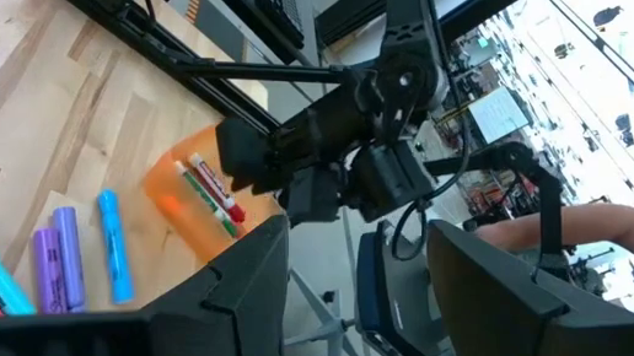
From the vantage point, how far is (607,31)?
382.4 centimetres

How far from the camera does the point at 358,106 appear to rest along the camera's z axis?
37.7 cm

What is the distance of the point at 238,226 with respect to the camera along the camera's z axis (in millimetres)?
557

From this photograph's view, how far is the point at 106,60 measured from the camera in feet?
1.74

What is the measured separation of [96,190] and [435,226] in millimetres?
428

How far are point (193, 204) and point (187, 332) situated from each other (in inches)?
19.02

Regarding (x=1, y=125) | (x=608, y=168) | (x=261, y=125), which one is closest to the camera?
(x=1, y=125)

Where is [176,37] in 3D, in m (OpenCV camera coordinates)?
(-0.239, -0.240, 0.673)

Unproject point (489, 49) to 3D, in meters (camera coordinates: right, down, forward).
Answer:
(2.117, -1.575, 4.759)

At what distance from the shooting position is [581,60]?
3.99 meters

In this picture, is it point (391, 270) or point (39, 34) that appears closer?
point (39, 34)

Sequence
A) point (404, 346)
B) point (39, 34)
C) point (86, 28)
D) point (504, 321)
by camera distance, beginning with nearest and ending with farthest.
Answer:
1. point (504, 321)
2. point (39, 34)
3. point (86, 28)
4. point (404, 346)

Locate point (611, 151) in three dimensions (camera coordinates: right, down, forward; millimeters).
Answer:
(2977, -268, 3907)

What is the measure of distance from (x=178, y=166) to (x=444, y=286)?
454 mm

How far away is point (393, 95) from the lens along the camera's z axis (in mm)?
360

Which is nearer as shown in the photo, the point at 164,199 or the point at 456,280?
the point at 456,280

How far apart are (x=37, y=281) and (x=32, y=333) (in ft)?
1.27

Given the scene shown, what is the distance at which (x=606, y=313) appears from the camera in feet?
0.20

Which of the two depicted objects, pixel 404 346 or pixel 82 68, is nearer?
pixel 82 68

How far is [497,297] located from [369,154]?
0.31 m

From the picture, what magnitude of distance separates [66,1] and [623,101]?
4.71 metres

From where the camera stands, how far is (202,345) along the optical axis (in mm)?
50

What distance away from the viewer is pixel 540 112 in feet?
14.44
